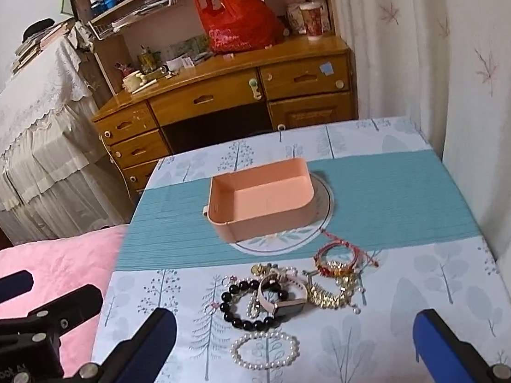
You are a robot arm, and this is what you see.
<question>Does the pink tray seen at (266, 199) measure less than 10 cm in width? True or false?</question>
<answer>False</answer>
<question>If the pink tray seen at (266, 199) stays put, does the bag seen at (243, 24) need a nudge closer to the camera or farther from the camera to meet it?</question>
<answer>Closer</answer>
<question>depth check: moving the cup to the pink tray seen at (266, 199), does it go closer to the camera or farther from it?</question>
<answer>Closer</answer>
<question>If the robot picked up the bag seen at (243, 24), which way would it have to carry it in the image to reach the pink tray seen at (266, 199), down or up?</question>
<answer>Down</answer>
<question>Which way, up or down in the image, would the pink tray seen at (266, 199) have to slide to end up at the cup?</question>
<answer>Up</answer>
